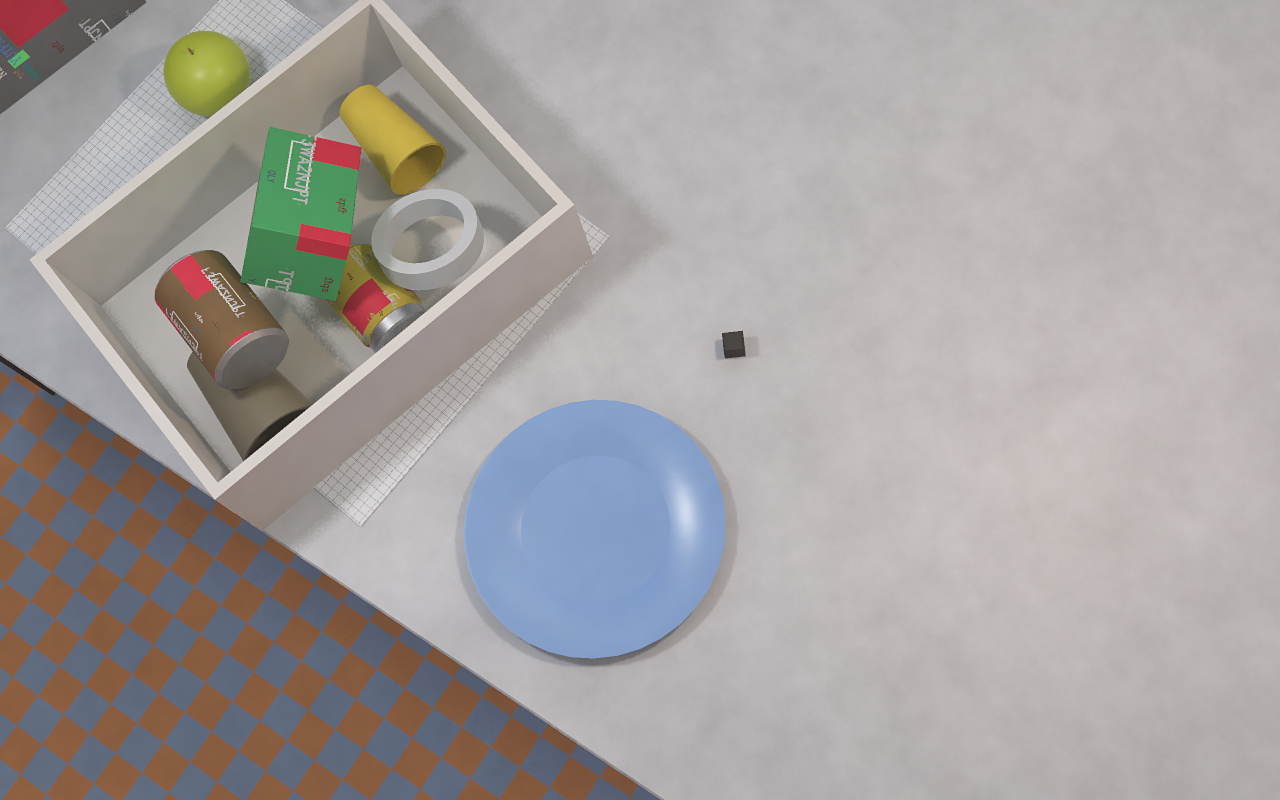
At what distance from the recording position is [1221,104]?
4.869ft

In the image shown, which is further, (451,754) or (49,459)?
(49,459)

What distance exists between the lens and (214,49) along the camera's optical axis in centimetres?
153.9

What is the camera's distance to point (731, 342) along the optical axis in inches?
57.01

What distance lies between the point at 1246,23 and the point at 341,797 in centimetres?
143.3

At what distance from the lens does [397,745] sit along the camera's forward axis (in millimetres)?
2105

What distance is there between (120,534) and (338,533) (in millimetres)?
908

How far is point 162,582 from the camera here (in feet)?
7.252

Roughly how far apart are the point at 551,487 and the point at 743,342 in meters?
0.219

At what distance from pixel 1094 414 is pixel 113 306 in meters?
0.932

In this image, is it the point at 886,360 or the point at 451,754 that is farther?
the point at 451,754

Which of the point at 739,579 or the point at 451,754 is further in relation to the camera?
the point at 451,754

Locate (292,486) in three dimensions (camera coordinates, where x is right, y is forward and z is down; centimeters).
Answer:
(-31.4, 143.7, 7.8)

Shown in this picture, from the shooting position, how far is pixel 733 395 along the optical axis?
1.453 metres

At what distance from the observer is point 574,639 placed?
1.389m

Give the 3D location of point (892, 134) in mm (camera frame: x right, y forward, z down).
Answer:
(240, 1513, -253)

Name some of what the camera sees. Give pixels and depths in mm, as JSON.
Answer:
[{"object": "can", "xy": [221, 319], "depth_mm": 1371}, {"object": "plate", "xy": [594, 529], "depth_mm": 1426}]

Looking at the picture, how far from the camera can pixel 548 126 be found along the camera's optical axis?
1.557 m
